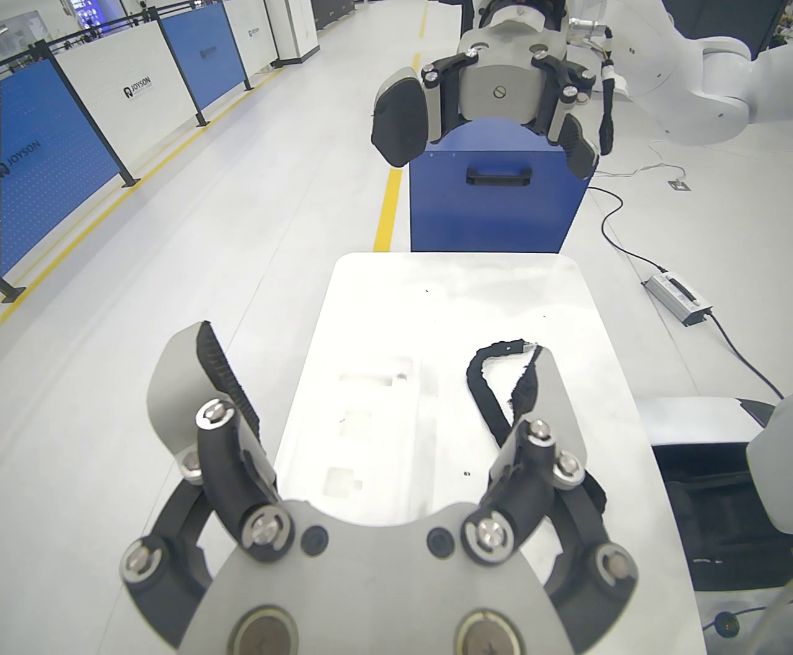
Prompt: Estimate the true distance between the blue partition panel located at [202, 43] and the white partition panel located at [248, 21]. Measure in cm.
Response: Roughly 133 centimetres

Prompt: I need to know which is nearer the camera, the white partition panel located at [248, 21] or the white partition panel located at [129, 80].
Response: The white partition panel located at [129, 80]

